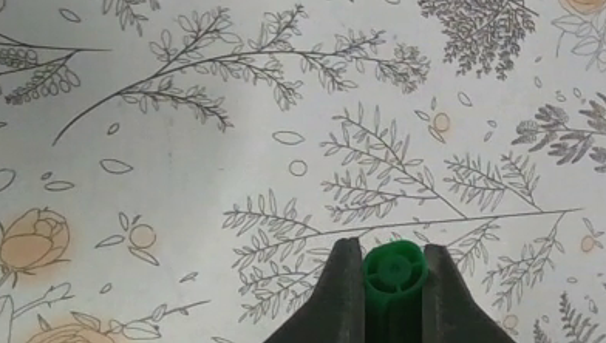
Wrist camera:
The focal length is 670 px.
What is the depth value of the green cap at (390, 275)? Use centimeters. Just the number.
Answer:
12.1
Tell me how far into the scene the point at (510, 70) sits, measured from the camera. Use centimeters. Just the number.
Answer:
26.7
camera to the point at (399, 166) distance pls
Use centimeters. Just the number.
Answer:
25.1
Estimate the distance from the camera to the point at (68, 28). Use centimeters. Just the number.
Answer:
19.9
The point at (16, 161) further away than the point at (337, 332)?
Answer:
yes
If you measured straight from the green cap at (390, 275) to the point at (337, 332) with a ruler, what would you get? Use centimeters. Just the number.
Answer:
3.1
